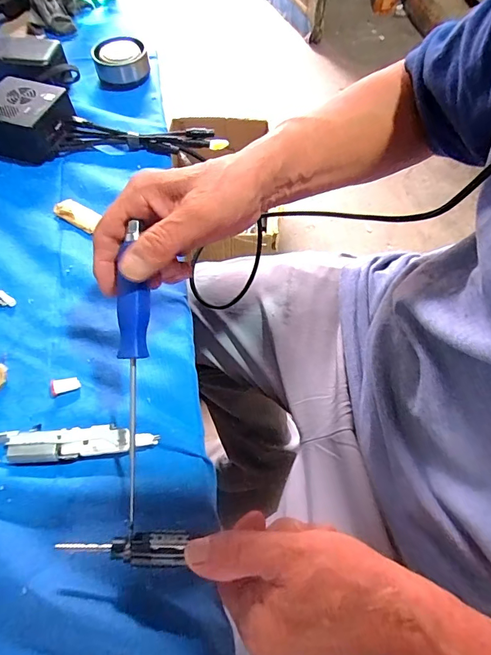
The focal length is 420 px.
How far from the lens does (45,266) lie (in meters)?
0.369

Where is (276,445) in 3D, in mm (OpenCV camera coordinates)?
(51, 194, 740)

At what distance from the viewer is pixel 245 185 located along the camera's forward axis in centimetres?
26.6

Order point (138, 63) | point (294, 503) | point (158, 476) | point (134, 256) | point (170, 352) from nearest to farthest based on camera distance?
point (134, 256) < point (158, 476) < point (170, 352) < point (294, 503) < point (138, 63)

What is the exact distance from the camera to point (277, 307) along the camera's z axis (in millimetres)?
488

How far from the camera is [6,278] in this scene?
0.363 m

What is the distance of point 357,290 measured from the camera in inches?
17.43

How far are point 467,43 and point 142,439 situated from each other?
350mm

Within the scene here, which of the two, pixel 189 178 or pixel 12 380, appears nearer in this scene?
pixel 189 178

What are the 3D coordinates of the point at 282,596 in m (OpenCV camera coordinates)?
(0.019, 0.140, 0.240)

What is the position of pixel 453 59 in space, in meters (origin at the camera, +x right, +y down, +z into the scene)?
(0.146, -0.191, 0.276)

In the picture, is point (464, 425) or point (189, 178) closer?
point (189, 178)

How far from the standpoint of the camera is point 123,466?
0.294m

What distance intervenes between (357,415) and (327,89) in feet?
5.083

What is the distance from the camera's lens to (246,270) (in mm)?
522

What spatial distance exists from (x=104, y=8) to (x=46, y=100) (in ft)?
0.998

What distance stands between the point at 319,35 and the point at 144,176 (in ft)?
5.390

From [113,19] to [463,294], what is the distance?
2.055ft

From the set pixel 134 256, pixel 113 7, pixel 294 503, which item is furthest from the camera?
pixel 113 7

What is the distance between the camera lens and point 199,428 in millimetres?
313

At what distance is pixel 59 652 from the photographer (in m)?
0.255

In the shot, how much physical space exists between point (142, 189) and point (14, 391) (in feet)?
0.609

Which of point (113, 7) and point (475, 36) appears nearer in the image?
point (475, 36)
